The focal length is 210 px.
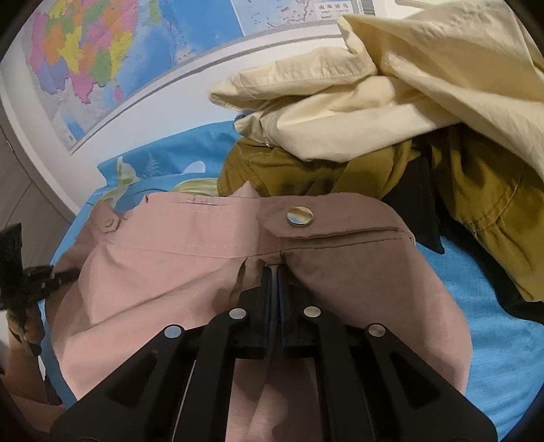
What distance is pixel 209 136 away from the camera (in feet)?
0.94

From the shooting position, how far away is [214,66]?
0.22 meters

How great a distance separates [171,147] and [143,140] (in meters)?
0.09

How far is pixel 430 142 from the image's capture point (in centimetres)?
10.8

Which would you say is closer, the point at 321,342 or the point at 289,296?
the point at 321,342

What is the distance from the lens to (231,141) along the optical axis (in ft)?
0.92

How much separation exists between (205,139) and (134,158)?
0.756ft

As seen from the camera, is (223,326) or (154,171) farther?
(154,171)

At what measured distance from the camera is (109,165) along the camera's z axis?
447 mm

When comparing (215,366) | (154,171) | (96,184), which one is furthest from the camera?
(96,184)

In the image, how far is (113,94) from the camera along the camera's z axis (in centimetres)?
26.4

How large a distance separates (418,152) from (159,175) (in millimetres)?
445

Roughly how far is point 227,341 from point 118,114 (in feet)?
1.52

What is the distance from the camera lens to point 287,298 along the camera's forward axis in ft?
0.28

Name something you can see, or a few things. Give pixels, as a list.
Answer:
- wall map (102, 61)
- metal waist button (300, 217)
- pink trousers (170, 272)

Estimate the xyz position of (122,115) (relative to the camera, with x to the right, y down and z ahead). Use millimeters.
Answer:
(-299, -212, 303)

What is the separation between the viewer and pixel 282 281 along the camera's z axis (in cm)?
9.8

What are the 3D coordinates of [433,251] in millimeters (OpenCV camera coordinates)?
(131, 25, 131)
